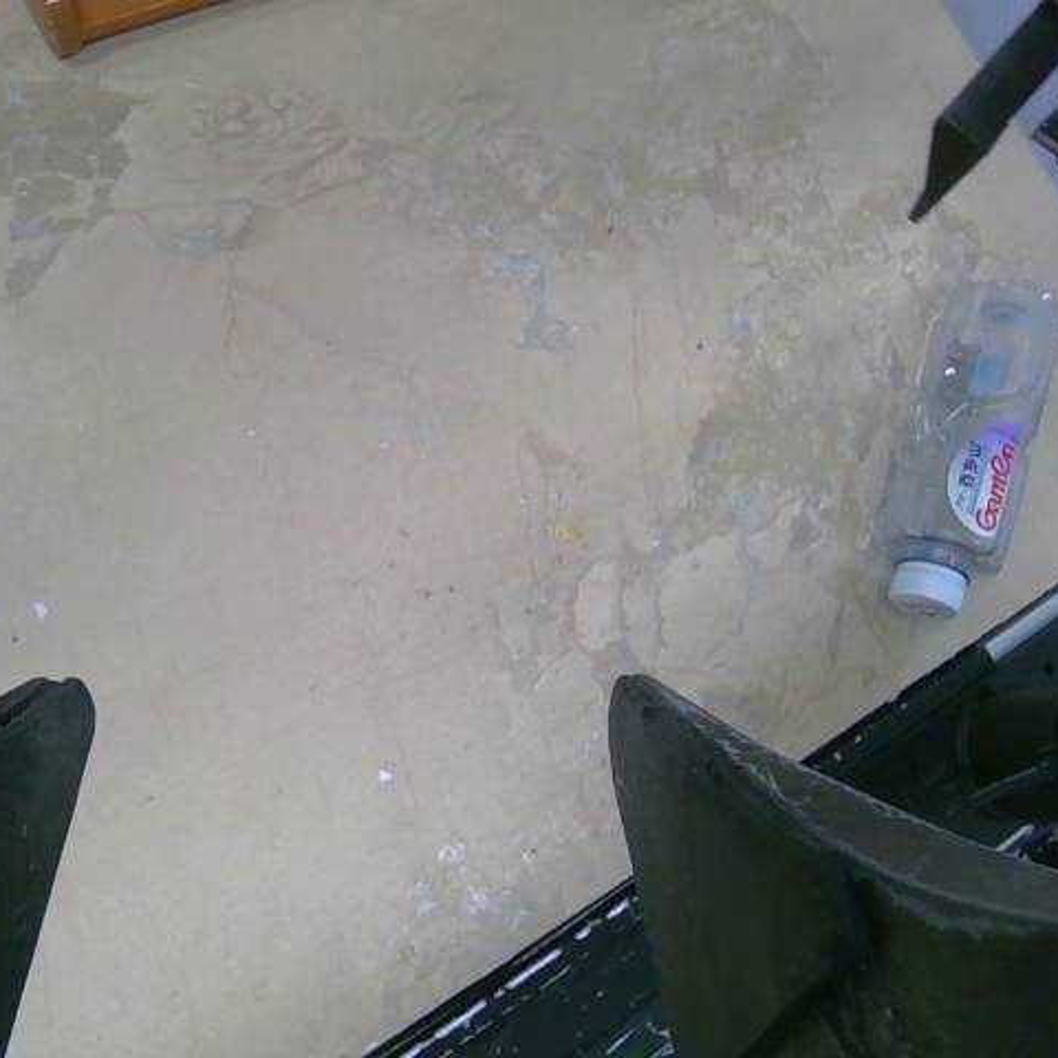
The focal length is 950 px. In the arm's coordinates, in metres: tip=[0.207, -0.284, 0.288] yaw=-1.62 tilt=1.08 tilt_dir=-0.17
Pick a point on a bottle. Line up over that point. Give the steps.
Bottle: pixel (959, 463)
Going straight down, the gripper lands at: (234, 734)
Gap right in the picture ~ 0.349 m
Gap up in the picture ~ 0.132 m
Picture right, in the arm's axes = (cos(yaw), sin(yaw)) = (cos(-1.62), sin(-1.62)) = (-0.049, -0.999)
Picture up, in the arm's axes = (-sin(yaw), cos(yaw)) = (0.999, -0.049)
Move = gap right * picture right + gap up * picture up = 0.349 * (-0.049, -0.999) + 0.132 * (0.999, -0.049) = (0.115, -0.355) m
Target = tip + move = (0.207, -0.284) + (0.115, -0.355) = (0.322, -0.639) m
Length of the move = sqrt(0.115**2 + (-0.355)**2) = 0.373 m
Already lined up (within 0.02 m)? 0.373 >= 0.02, so no
